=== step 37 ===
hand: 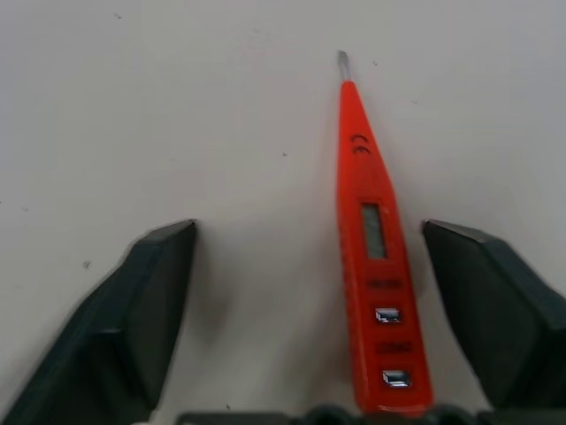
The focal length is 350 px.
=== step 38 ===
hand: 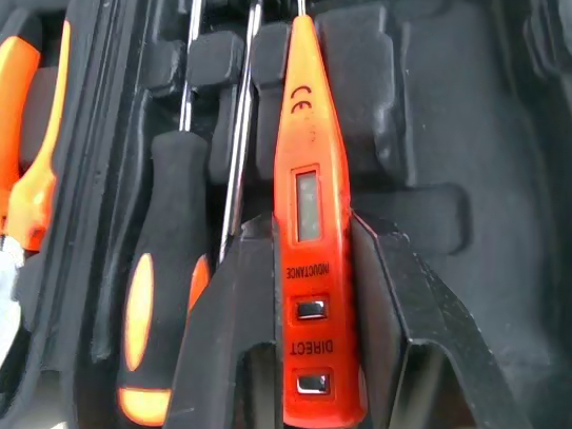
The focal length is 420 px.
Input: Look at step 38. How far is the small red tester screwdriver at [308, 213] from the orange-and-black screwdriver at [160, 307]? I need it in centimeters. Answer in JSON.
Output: {"result_cm": 5}
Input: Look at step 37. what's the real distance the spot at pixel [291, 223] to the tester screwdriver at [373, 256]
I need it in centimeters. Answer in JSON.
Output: {"result_cm": 3}
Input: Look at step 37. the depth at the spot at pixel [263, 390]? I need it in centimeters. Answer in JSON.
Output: {"result_cm": 9}
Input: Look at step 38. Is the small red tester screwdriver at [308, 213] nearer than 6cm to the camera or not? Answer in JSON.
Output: {"result": false}
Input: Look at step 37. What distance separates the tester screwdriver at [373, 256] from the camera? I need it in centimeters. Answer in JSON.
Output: {"result_cm": 9}
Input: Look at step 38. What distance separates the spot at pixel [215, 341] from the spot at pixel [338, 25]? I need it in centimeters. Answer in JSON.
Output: {"result_cm": 9}
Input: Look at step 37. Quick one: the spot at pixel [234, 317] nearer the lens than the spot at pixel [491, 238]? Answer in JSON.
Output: {"result": false}
